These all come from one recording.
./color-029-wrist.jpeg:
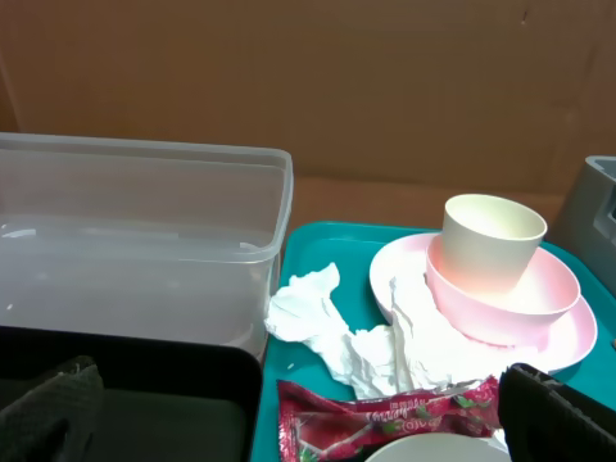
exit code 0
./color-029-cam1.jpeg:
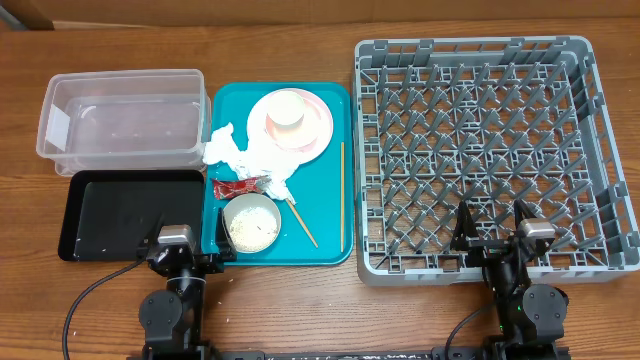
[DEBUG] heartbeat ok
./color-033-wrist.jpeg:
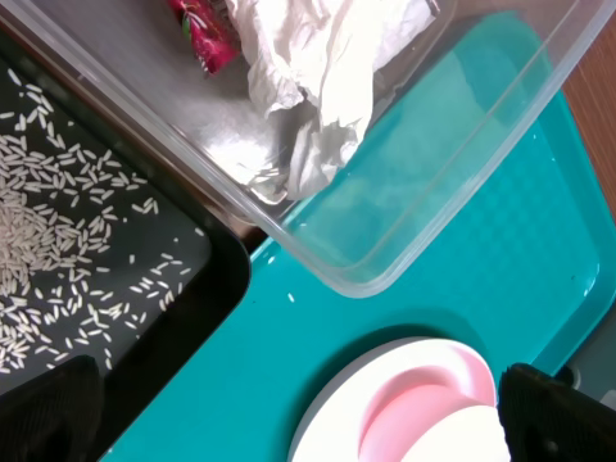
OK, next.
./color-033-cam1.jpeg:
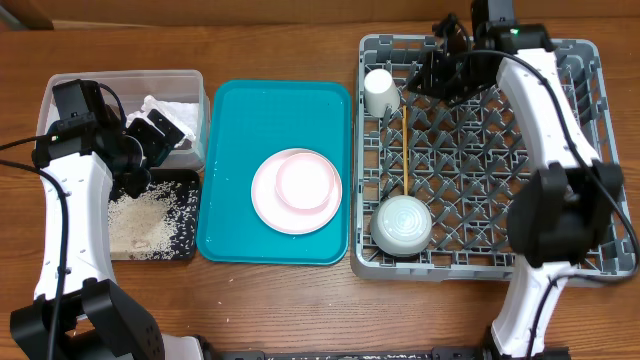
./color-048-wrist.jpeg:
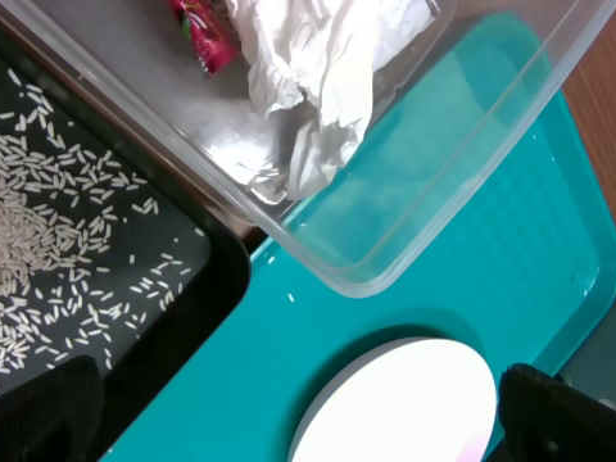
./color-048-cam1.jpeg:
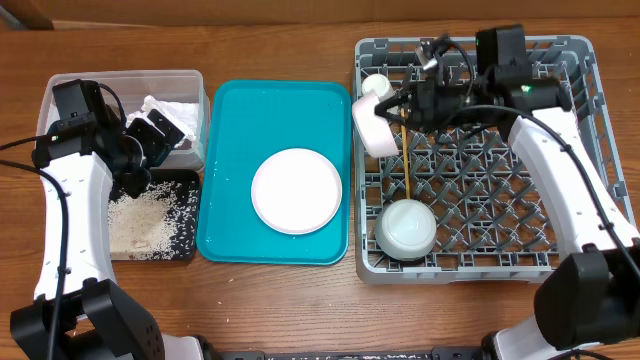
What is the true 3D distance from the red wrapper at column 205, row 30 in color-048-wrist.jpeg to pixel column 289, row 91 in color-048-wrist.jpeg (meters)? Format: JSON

{"answer_m": 0.041}

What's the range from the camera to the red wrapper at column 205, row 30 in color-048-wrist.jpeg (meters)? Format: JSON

{"answer_m": 0.158}

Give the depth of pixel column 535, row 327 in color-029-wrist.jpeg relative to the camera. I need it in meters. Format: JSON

{"answer_m": 0.306}

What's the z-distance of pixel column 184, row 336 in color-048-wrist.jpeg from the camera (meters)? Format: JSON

{"answer_m": 0.234}

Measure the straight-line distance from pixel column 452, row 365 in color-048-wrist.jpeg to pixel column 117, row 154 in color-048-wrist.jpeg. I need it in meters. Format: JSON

{"answer_m": 0.274}

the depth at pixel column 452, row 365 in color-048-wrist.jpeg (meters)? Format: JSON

{"answer_m": 0.320}

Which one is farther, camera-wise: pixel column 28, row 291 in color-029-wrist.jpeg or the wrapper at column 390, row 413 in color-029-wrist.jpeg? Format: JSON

{"answer": "pixel column 28, row 291 in color-029-wrist.jpeg"}

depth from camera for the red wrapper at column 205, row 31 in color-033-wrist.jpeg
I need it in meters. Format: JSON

{"answer_m": 0.169}

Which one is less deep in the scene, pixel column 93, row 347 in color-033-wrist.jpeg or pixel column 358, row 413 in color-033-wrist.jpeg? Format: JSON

{"answer": "pixel column 93, row 347 in color-033-wrist.jpeg"}

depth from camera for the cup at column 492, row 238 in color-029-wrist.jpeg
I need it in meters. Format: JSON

{"answer_m": 0.305}

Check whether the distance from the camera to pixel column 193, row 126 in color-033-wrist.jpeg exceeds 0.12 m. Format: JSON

{"answer": true}

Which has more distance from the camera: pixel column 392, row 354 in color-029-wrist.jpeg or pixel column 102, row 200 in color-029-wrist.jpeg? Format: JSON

{"answer": "pixel column 102, row 200 in color-029-wrist.jpeg"}

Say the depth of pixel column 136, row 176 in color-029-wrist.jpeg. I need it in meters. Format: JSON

{"answer_m": 0.411}

